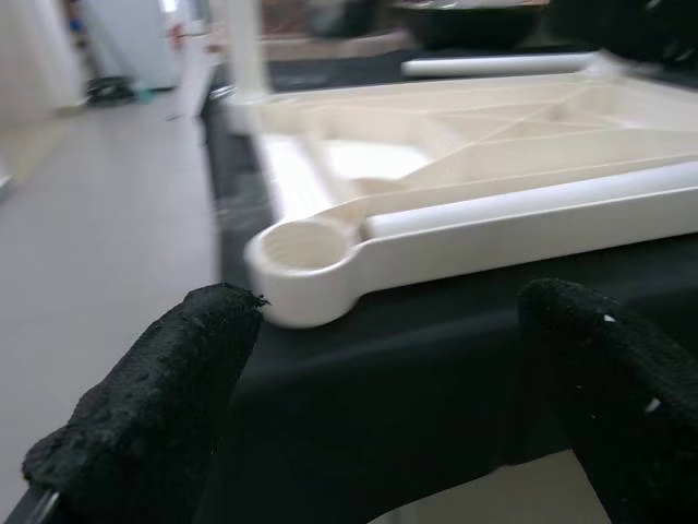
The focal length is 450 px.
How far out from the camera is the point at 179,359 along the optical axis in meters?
0.066

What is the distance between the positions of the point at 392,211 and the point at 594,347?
0.195 meters

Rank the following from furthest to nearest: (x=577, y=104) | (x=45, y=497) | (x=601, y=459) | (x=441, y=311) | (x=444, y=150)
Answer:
(x=577, y=104)
(x=444, y=150)
(x=441, y=311)
(x=601, y=459)
(x=45, y=497)

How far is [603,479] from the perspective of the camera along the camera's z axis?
0.230 feet

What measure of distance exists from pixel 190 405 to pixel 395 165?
1.128 feet

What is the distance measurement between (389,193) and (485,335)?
0.098 metres

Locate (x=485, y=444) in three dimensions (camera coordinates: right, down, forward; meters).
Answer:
(0.083, 0.111, 0.267)

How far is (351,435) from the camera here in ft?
0.775

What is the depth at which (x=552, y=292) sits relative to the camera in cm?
8.8

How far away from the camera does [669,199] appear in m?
0.278

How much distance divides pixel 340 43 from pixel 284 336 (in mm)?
1085

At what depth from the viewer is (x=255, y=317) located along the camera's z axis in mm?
99

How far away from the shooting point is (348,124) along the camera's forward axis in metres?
0.451

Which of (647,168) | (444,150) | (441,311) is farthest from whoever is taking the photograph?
(444,150)

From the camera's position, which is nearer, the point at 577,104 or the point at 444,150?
the point at 444,150

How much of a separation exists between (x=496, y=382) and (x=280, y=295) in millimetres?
131

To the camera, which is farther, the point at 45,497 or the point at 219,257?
the point at 219,257

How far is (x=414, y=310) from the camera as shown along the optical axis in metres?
0.238

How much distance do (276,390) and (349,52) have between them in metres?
1.111

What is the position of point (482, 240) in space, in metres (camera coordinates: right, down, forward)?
(0.076, -0.012, 0.250)

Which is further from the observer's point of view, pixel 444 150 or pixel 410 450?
pixel 444 150

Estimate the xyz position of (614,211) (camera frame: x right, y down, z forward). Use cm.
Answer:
(16.4, -3.1, 27.0)

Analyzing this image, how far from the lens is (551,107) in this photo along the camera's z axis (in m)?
0.481
